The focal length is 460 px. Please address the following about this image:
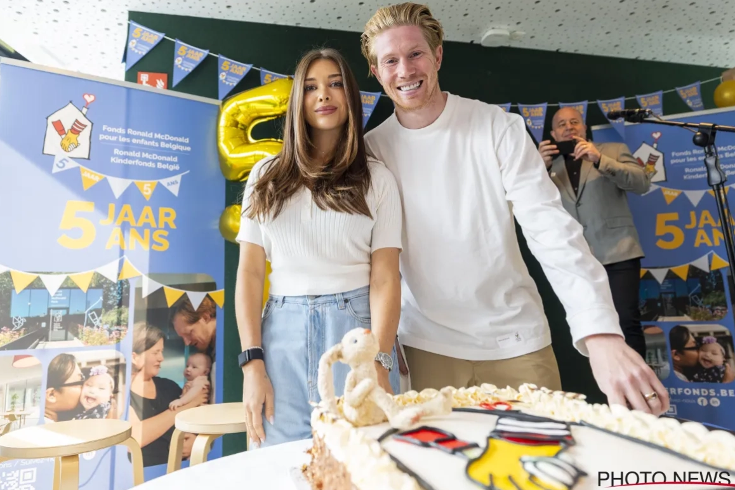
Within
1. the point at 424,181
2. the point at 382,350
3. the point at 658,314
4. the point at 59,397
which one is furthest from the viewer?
the point at 658,314

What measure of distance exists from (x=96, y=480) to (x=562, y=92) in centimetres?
389

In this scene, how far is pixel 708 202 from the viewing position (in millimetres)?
3028

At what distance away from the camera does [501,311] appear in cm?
129

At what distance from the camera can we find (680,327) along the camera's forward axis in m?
2.95

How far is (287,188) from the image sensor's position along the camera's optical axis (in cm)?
127

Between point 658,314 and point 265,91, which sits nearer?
point 265,91

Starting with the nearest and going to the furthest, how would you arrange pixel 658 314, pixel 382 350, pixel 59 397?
1. pixel 382 350
2. pixel 59 397
3. pixel 658 314

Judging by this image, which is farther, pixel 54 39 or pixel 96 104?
pixel 54 39

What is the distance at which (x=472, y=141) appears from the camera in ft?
4.56

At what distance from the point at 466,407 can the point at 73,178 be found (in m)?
2.24

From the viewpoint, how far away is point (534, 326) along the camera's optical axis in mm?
1289

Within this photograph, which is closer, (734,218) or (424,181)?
(424,181)

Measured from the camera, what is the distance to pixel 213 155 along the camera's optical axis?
2580 millimetres

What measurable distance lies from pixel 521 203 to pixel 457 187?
20cm

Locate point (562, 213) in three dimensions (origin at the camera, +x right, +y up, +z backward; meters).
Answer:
(0.49, 0.08, -1.15)

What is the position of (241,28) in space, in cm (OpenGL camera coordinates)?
(-83, 142, -303)

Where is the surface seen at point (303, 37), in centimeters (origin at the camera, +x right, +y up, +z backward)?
(-45, 144, -318)

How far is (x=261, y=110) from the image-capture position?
2447 mm

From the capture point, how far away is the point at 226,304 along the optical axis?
8.91 ft

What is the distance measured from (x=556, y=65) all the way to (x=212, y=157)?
277 cm

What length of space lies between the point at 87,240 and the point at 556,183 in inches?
107

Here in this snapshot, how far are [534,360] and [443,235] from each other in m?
0.43
